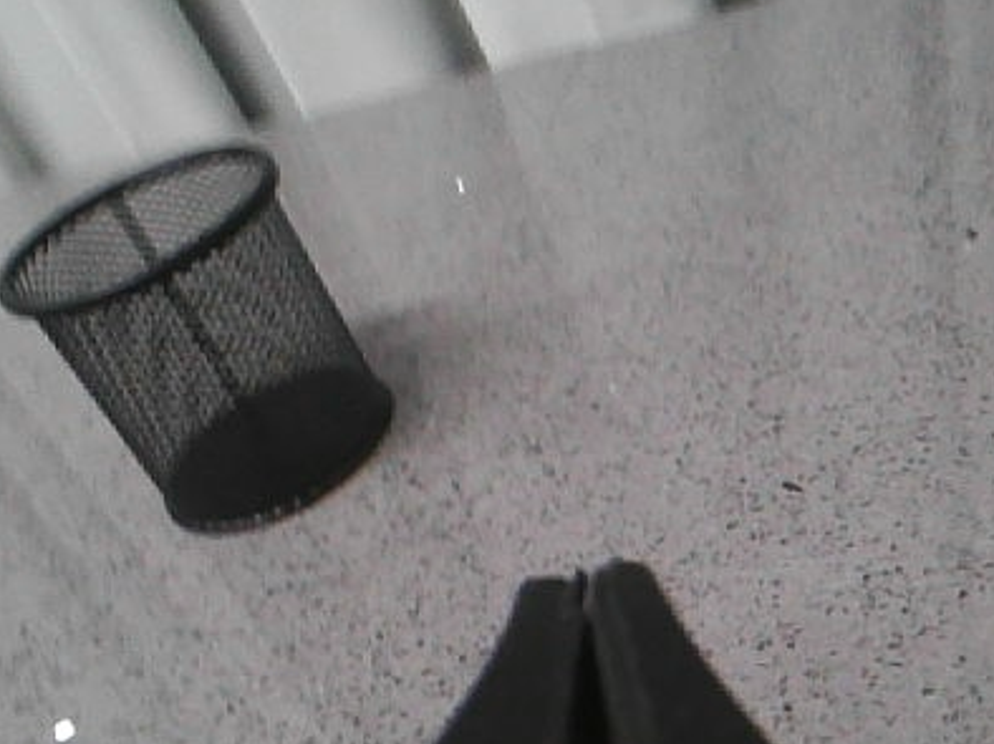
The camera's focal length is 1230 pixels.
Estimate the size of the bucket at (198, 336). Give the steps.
Real span ≈ 12.4 cm
Edge pixels: (112, 182), (279, 516)
Span in the image = sqrt((279 - 112)^2 + (516 - 182)^2) = 373 px
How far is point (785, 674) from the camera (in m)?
0.28
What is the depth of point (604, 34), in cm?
65.4
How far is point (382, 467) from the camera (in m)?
0.40
